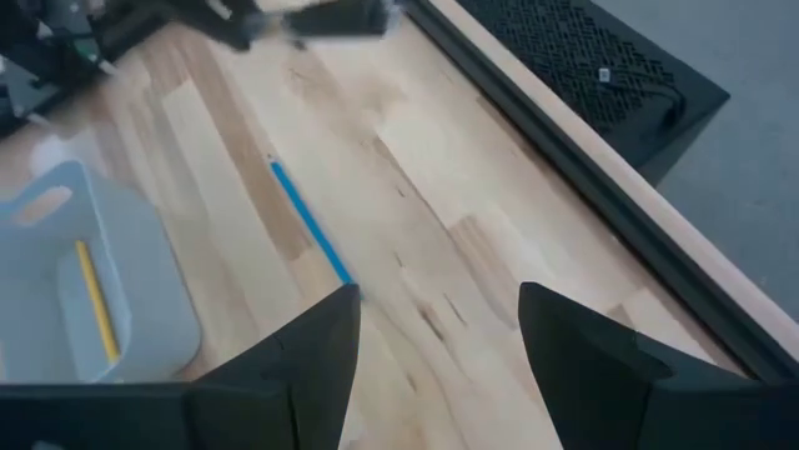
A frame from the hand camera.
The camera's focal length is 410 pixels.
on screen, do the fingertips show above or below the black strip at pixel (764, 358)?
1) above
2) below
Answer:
1
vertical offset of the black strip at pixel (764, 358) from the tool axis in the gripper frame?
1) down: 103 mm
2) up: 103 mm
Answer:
1
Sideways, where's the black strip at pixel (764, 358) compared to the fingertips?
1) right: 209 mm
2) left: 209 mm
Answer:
1
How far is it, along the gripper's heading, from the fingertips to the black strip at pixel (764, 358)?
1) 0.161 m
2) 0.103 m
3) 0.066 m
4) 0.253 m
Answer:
2
